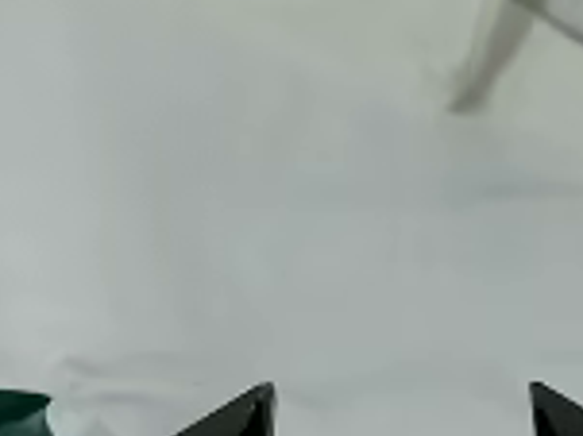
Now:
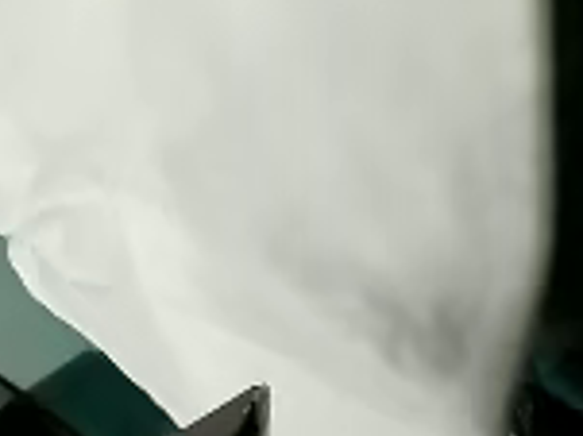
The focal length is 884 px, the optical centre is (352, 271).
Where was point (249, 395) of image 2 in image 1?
on the gripper
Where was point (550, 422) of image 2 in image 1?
on the gripper
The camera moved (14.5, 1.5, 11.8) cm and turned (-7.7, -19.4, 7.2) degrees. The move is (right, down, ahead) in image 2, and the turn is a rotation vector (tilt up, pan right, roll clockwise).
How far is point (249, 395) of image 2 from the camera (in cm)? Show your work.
In image 1: it moves with the camera, so can't triangulate
Depth by eye ≈ 16.0 cm
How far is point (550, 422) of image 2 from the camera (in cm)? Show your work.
In image 1: it moves with the camera, so can't triangulate
Depth by eye ≈ 14.7 cm
